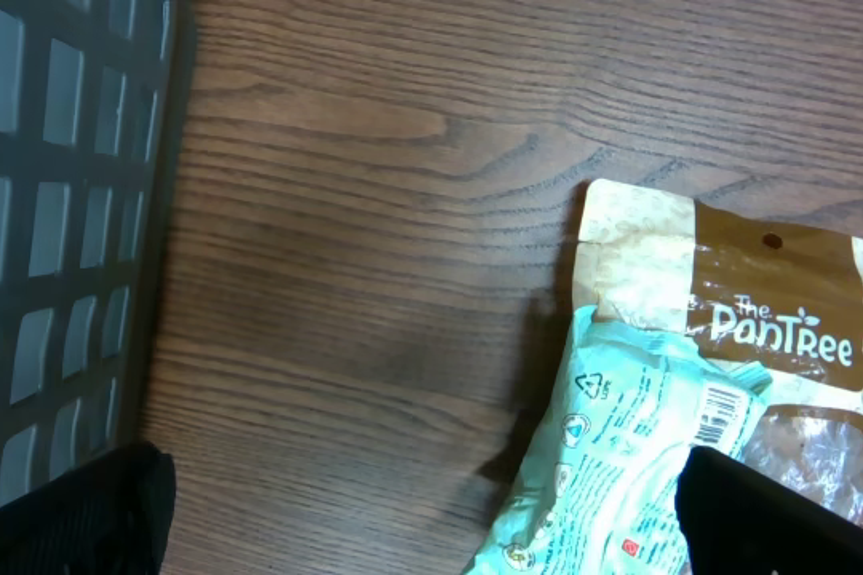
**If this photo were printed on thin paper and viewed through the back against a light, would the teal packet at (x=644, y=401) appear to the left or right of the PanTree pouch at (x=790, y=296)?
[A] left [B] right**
[B] right

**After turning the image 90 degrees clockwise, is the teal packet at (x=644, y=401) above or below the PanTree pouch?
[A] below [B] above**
[B] above

